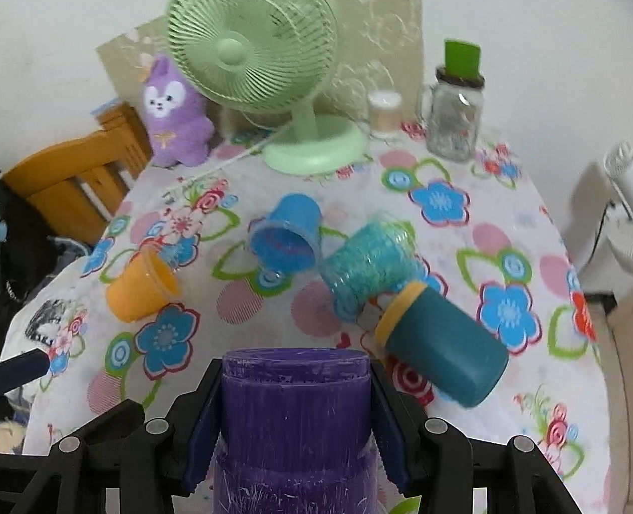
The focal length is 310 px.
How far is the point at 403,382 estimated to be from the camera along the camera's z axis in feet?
0.813

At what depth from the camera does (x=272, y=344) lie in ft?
0.944

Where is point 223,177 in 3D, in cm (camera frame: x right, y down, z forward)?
(-15.0, -13.3, 48.0)

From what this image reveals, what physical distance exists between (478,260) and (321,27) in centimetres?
30.2

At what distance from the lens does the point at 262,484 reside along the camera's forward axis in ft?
0.210

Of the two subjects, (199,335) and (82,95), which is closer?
(199,335)

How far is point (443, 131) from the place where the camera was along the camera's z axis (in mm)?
407

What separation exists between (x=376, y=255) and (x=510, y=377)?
177 mm

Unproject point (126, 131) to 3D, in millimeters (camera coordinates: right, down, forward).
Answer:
(-381, -272, 510)

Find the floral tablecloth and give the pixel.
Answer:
(257, 341)

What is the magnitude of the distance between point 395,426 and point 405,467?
1.4cm

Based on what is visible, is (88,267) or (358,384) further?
(88,267)

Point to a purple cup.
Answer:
[293, 452]

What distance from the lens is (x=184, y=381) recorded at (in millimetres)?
271

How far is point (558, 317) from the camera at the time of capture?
10.29 inches

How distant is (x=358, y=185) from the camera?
42.1 cm

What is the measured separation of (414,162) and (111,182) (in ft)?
2.245

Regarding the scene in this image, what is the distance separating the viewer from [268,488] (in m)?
0.063

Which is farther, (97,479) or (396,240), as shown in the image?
(396,240)
